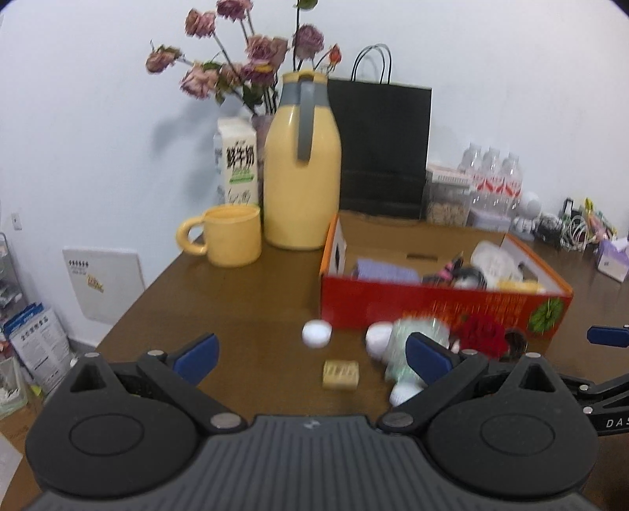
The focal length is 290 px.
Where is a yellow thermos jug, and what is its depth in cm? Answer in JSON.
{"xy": [302, 147], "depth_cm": 42.2}
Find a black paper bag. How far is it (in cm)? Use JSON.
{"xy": [383, 121], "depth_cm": 54.9}
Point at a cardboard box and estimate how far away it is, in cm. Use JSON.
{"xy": [411, 243], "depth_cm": 49.6}
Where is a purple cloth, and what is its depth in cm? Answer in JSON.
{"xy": [368, 268], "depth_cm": 42.2}
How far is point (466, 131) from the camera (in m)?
0.632
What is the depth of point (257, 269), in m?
0.450
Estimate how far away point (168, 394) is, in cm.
6.7
